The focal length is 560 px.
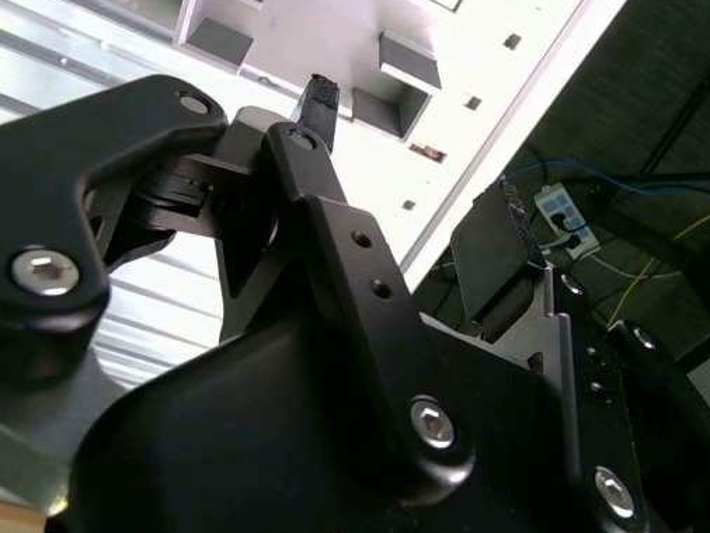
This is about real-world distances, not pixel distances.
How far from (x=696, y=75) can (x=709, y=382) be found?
0.923 metres

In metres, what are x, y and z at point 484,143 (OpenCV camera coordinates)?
(0.081, -0.076, 0.344)

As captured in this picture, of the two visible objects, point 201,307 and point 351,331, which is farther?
point 201,307

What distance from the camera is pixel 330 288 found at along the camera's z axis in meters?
0.084

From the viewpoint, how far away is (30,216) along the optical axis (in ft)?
0.226

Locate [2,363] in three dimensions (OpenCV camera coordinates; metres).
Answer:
(-0.040, 0.011, 0.063)

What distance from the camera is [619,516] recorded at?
0.238ft

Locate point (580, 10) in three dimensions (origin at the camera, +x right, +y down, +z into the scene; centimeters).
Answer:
(11.9, -13.5, 28.7)

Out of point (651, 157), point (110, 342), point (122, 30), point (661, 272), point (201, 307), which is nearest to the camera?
point (122, 30)

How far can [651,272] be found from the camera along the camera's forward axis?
1444 mm

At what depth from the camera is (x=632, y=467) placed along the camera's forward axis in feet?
0.267

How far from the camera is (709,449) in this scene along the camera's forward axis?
10.4 centimetres

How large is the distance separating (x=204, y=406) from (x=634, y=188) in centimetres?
136.4

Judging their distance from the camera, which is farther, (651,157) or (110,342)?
(651,157)

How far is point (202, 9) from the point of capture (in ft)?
0.904

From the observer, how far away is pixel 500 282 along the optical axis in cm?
13.5

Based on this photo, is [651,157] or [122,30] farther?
[651,157]

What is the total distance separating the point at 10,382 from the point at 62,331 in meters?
0.010

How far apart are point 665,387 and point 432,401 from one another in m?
0.068

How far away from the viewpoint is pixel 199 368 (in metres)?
0.070

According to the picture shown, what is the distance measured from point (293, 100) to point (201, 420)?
28.9cm

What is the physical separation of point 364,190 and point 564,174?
1060 mm

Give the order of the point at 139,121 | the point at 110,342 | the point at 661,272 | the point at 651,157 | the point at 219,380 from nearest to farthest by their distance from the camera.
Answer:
the point at 219,380 < the point at 139,121 < the point at 110,342 < the point at 651,157 < the point at 661,272
